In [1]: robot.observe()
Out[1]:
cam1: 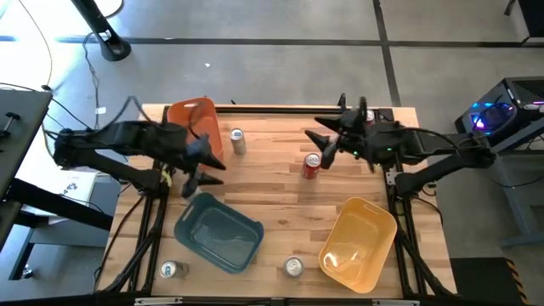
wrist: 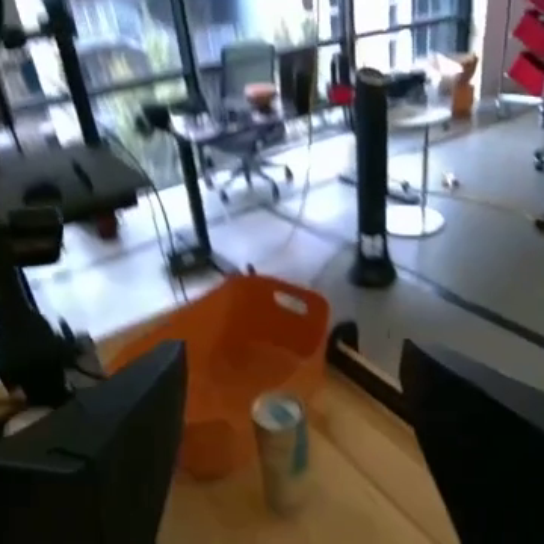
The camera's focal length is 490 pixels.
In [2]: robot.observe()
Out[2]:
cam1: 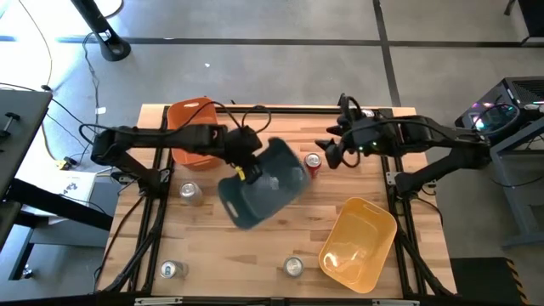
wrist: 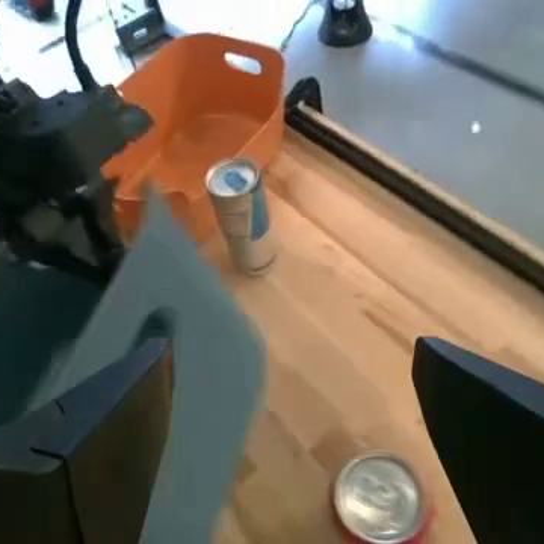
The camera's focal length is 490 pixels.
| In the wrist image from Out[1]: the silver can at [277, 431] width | 5 centimeters |
